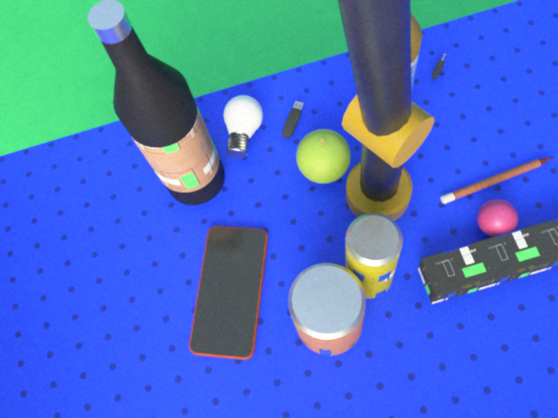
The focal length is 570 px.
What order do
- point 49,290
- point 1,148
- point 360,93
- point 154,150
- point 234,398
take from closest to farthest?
point 360,93 < point 154,150 < point 234,398 < point 49,290 < point 1,148

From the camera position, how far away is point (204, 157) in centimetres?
64.0

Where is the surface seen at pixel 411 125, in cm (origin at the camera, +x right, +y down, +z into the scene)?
(11.6, -7.3, 50.4)

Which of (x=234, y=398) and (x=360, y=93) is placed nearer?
(x=360, y=93)

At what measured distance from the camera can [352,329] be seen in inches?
21.03

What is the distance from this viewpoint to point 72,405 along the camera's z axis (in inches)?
25.17

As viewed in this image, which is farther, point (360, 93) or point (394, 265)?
point (394, 265)

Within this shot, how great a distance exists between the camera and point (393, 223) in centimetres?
54.1

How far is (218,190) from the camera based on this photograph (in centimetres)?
71.7

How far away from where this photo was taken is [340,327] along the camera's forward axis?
0.532m

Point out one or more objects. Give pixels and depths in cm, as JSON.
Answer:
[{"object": "plug", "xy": [439, 67], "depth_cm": 74.7}, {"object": "can", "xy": [327, 308], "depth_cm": 54.0}, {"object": "bottle", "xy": [158, 111], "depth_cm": 53.6}, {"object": "ball", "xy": [497, 217], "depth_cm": 62.8}]

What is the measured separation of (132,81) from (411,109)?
0.822ft

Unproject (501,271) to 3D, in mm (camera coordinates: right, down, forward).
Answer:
(237, 66, 611)

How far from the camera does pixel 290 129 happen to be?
0.734 metres

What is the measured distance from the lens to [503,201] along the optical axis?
2.096ft

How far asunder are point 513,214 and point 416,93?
21.0 centimetres

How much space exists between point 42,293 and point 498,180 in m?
0.563

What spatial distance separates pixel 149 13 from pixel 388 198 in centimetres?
160.9
